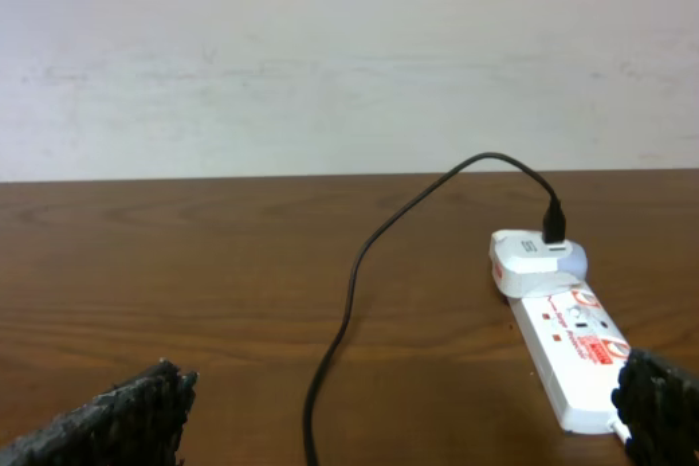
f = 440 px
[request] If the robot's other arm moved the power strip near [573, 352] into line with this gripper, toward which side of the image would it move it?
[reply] Left.
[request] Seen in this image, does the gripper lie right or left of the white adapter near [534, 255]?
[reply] Left.
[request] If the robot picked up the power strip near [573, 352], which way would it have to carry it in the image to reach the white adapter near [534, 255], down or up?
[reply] Up.
